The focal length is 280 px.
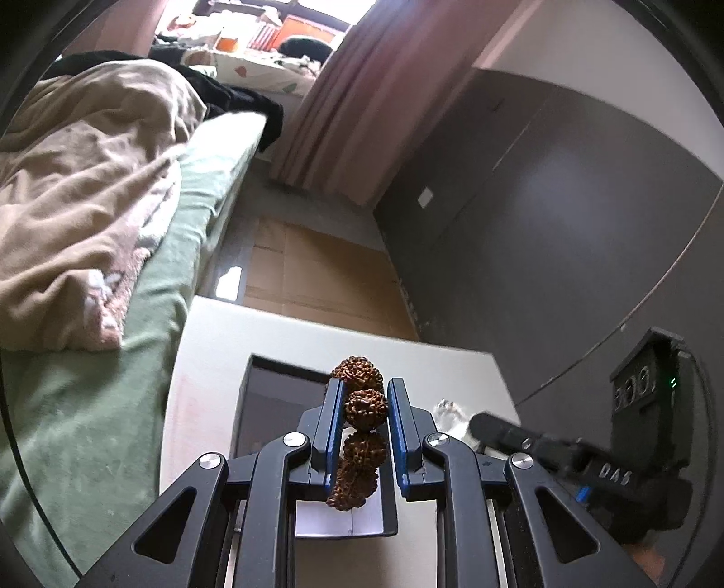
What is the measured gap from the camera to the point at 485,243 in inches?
35.46

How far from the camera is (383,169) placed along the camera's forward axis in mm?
1419

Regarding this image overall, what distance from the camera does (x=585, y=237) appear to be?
1.862 ft

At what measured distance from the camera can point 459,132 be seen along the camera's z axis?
1.084 m

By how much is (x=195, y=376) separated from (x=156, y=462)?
80 mm

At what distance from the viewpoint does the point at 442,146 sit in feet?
3.897

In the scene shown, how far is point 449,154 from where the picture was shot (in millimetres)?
1137

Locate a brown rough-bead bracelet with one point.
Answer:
[359,409]

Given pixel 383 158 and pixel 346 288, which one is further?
pixel 383 158

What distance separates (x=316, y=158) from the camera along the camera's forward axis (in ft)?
4.225

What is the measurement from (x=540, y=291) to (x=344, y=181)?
1.209 meters

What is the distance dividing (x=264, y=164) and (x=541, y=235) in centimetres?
138.8

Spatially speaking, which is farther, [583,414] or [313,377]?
[583,414]

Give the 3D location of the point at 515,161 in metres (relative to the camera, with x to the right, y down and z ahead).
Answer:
(0.557, -0.564, 0.804)

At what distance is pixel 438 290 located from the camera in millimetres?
1078

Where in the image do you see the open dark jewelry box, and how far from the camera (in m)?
(272, 407), 0.176 m

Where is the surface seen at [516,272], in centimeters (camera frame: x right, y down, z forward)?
(47.5, -13.1, 77.3)

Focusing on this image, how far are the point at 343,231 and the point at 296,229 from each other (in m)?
0.276

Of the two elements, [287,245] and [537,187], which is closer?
[537,187]

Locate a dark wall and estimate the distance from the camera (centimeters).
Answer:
(565,225), 62.7 centimeters
